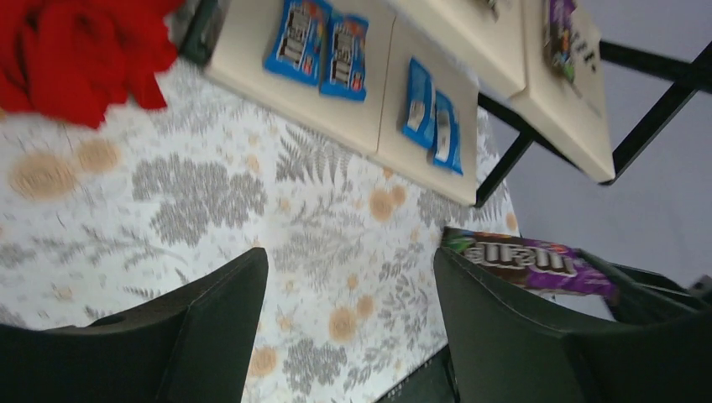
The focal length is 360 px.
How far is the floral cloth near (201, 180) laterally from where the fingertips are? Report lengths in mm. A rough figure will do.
155 millimeters left
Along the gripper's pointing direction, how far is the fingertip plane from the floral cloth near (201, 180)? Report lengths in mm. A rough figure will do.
~170 millimeters
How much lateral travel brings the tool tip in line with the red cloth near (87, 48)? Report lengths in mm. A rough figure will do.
196 millimeters left
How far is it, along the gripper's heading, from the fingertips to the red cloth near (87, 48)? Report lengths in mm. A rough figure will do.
~175 millimeters
